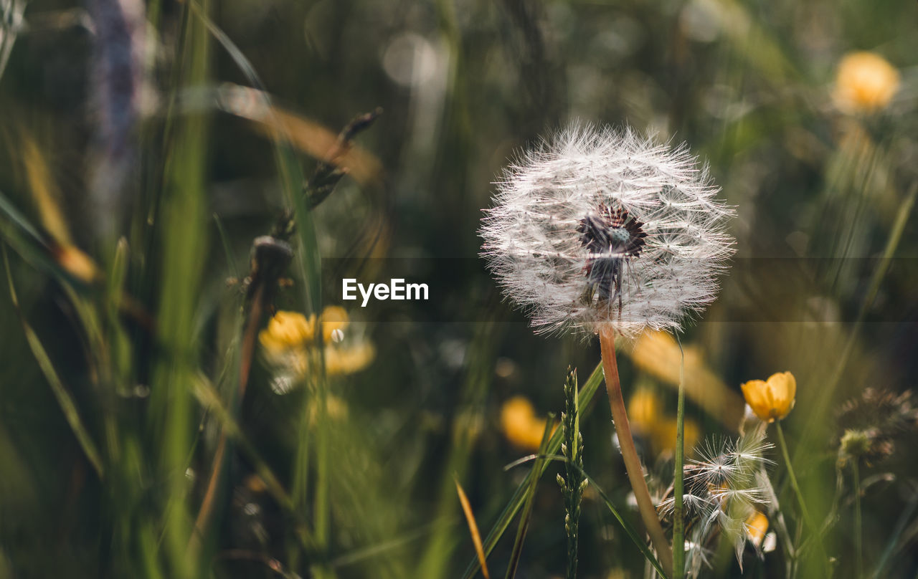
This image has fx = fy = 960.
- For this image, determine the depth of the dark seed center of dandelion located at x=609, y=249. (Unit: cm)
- The camera is 16.9 centimeters from the dark seed center of dandelion located at x=609, y=249.
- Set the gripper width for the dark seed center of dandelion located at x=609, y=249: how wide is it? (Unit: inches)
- Somewhere near 0.4 inches.
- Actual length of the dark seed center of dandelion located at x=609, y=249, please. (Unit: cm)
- Looks like 1.6 centimeters.
